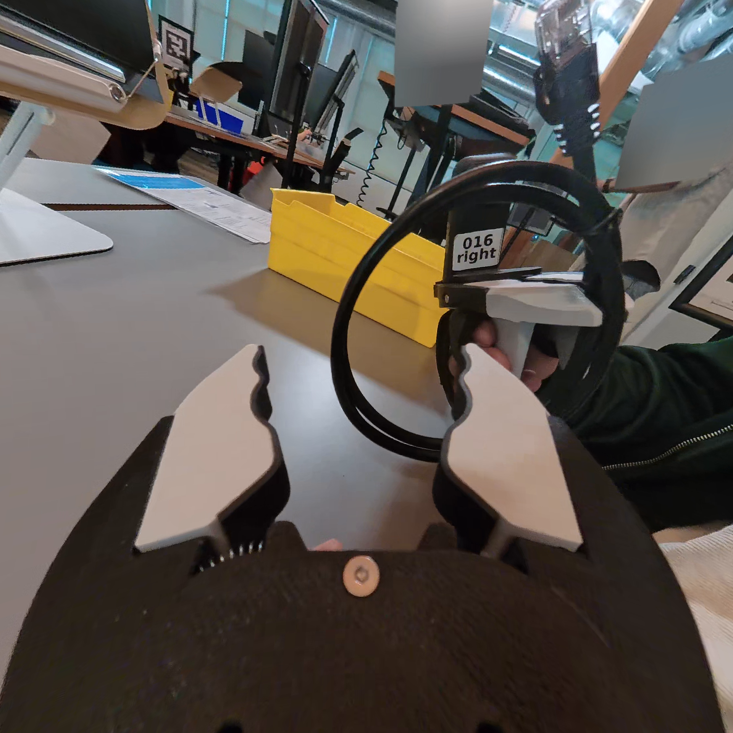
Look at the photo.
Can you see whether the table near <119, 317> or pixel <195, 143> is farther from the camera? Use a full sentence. Ranking the table near <119, 317> and pixel <195, 143> by depth, the farther comes out as pixel <195, 143>.
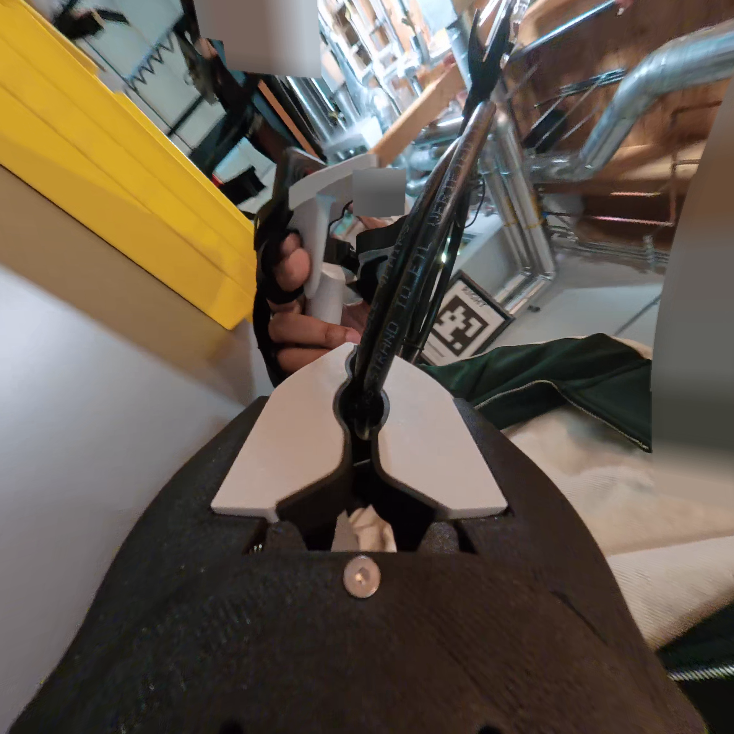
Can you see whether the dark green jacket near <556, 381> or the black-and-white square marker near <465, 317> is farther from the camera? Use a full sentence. Ranking the dark green jacket near <556, 381> and the black-and-white square marker near <465, 317> by depth, the farther comes out as the black-and-white square marker.
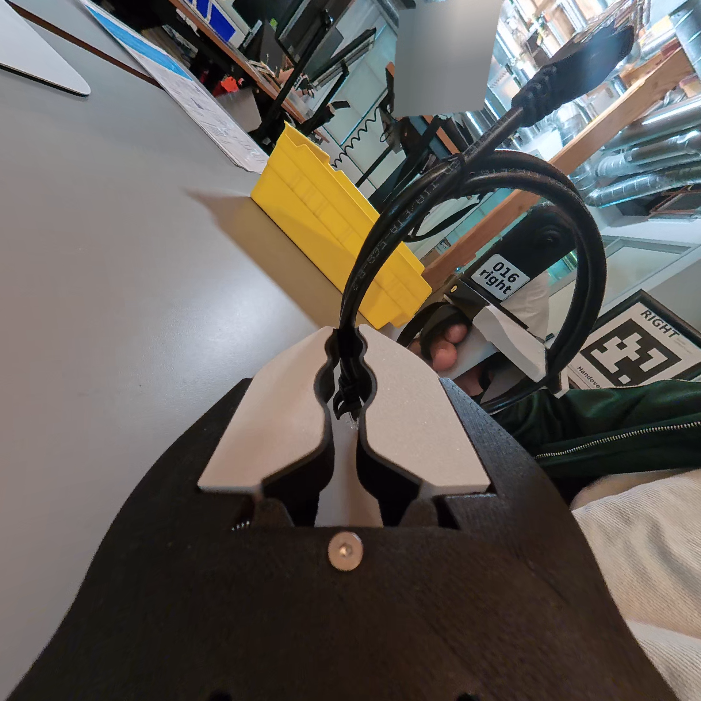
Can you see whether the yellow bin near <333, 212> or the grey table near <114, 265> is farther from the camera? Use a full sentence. Ranking the yellow bin near <333, 212> and the grey table near <114, 265> by depth, the farther comes out as the yellow bin.
